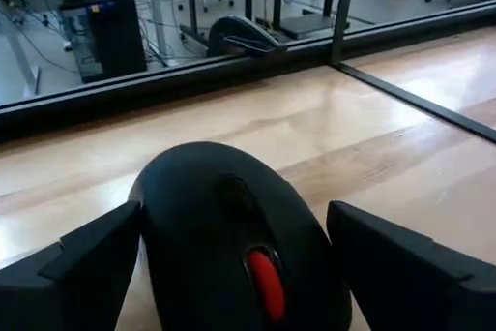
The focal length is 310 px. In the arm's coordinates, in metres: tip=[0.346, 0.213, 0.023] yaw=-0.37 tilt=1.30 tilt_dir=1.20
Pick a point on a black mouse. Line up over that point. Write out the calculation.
Black mouse: pixel (227, 228)
Spot straight below the gripper: (235, 214)
Gap right in the image ~ -0.004 m
Gap up in the image ~ -0.015 m
Image right, in the arm's axes = (cos(yaw), sin(yaw)) = (cos(-0.37), sin(-0.37)) = (0.932, -0.362)
Image up, in the arm's axes = (-sin(yaw), cos(yaw)) = (0.362, 0.932)
Move = gap right * image right + gap up * image up = -0.004 * (0.932, -0.362) + (-0.015) * (0.362, 0.932) = (-0.009, -0.013) m
Goal = tip + move = (0.346, 0.213) + (-0.009, -0.013) = (0.337, 0.200) m
Length of the move = sqrt((-0.009)**2 + (-0.013)**2) = 0.016 m
Lined up before moving (within 0.02 m)? 0.016 < 0.02, so yes
